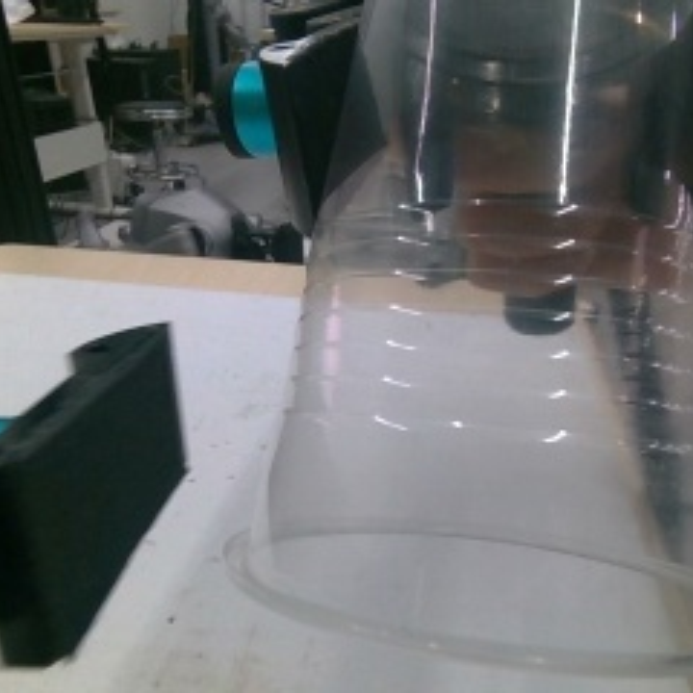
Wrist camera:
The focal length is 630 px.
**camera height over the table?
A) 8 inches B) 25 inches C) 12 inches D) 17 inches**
A

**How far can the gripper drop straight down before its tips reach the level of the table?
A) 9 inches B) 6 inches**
B

